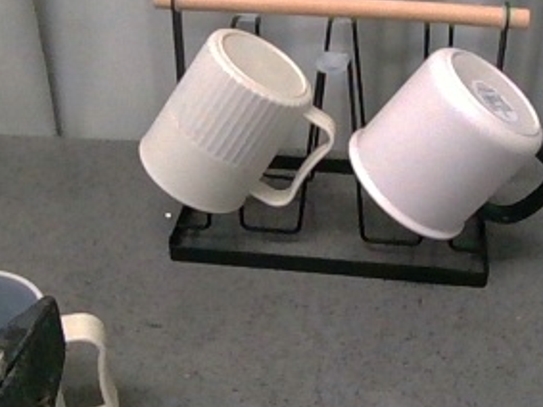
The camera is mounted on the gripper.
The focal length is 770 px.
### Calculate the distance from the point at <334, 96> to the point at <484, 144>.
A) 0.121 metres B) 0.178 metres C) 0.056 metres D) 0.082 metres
A

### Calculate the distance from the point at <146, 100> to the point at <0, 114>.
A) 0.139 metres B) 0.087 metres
A

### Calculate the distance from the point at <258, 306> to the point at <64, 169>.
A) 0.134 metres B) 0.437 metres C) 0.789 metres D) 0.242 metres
D

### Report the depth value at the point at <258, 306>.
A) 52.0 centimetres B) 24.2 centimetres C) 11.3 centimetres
A

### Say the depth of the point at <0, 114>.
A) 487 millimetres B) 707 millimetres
B

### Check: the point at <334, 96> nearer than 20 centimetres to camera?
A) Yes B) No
B

